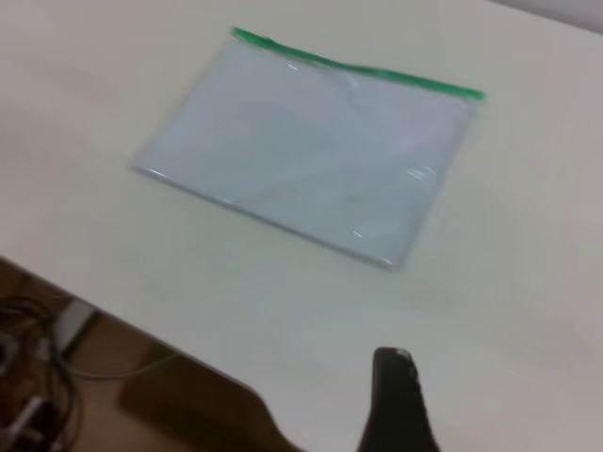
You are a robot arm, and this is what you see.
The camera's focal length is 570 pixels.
(1) Give me the depth of the point at (322, 194). Roughly is fine.
Solution: 59 centimetres
(2) Need depth of the zipper at (362, 70) from the camera. Roughly is fine.
Solution: 67 centimetres
(3) Say the depth of the bag at (301, 152). Roughly is fine.
Solution: 62 centimetres
